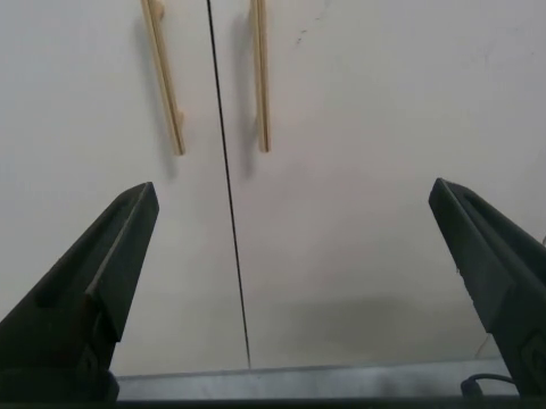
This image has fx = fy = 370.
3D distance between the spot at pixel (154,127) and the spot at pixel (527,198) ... 42 centimetres
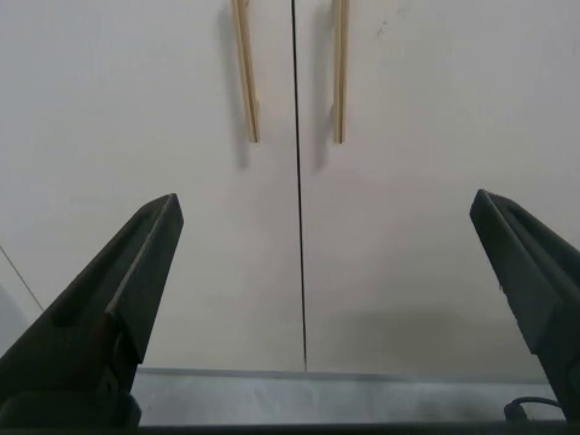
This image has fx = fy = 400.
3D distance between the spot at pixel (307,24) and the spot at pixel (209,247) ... 27 centimetres
